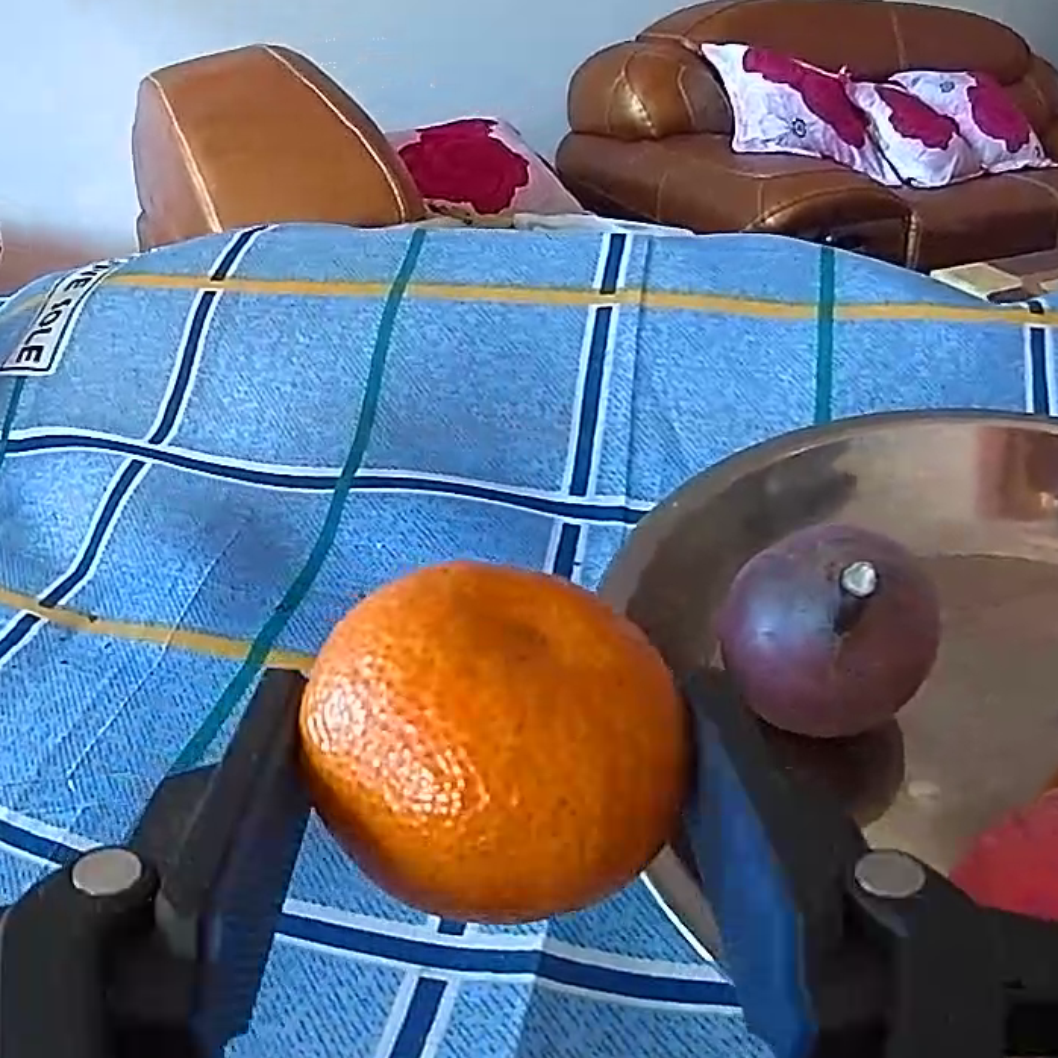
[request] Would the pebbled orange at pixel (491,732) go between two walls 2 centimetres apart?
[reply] No
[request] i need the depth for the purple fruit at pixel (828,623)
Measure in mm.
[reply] 186 millimetres
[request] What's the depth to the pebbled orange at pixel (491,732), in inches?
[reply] 3.8 inches
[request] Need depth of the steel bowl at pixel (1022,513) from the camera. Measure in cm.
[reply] 26.0 centimetres
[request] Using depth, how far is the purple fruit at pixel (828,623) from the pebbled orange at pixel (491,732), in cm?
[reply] 11.5 centimetres
